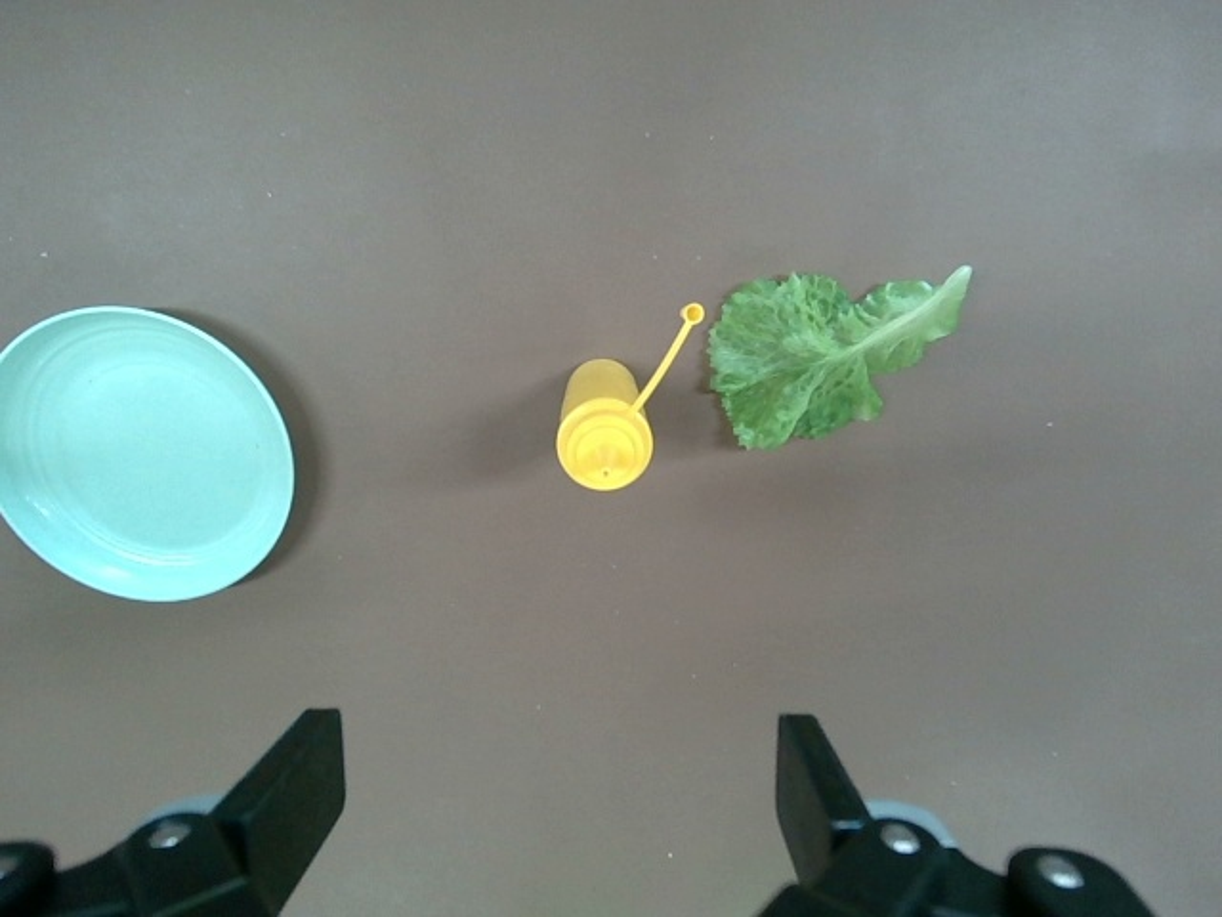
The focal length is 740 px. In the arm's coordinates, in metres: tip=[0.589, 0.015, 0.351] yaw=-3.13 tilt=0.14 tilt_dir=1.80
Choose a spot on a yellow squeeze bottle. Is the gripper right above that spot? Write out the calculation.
Yellow squeeze bottle: at (604, 438)
Spot straight below the gripper: (576, 481)
Gap right in the picture ~ 0.014 m
Gap up in the picture ~ 0.021 m
Picture right, in the arm's axes = (cos(yaw), sin(yaw)) = (cos(-3.13), sin(-3.13)) = (-1.000, -0.012)
Picture up, in the arm's axes = (-sin(yaw), cos(yaw)) = (0.012, -1.000)
Move = gap right * picture right + gap up * picture up = 0.014 * (-1.000, -0.012) + 0.021 * (0.012, -1.000) = (-0.014, -0.021) m
Target = tip + move = (0.589, 0.015) + (-0.014, -0.021) = (0.575, -0.006) m
Length of the move = sqrt((-0.014)**2 + (-0.021)**2) = 0.025 m
Lined up (within 0.02 m)? 0.025 >= 0.02, so no
